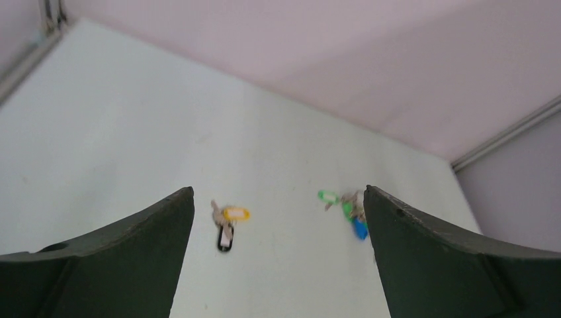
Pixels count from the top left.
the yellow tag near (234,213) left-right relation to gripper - Left.
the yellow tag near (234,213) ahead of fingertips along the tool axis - 160 mm.
